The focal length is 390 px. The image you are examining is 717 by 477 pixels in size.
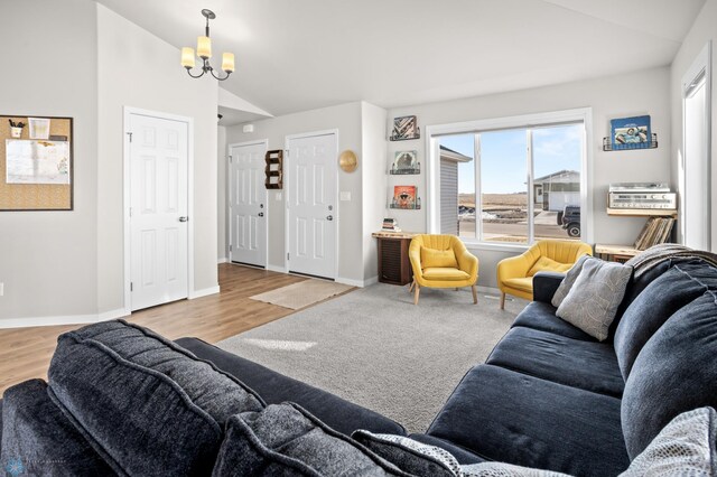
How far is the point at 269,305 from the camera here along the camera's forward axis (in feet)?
14.0

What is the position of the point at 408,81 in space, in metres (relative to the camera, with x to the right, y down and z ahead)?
(0.57, -1.79, 4.43)

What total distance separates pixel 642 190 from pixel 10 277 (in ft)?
19.3

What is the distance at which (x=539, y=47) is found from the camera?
11.5 ft

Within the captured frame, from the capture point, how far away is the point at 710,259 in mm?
1831

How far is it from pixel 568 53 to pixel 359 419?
382cm

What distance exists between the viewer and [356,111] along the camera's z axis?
5.13 m

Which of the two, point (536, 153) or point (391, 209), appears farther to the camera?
point (391, 209)

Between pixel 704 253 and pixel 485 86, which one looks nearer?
pixel 704 253

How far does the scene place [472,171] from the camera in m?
4.96

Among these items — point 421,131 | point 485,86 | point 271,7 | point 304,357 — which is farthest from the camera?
point 421,131

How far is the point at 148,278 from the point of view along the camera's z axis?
13.7ft

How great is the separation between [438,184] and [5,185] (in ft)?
15.1

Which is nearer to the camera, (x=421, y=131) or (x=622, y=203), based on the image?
(x=622, y=203)

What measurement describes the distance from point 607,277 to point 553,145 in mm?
2749

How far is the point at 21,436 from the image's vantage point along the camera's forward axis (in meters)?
0.69

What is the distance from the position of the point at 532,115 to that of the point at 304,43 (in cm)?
265

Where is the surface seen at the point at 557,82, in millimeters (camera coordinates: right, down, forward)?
(2140, -1682, 4195)

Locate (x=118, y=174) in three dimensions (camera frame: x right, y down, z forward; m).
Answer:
(-2.39, -0.64, 3.88)

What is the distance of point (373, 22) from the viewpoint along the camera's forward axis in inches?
141

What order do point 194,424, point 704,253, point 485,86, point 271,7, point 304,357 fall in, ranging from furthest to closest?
point 485,86 > point 271,7 > point 304,357 > point 704,253 > point 194,424

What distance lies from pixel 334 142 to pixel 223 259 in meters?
3.15

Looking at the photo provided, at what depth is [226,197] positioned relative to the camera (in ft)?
22.6
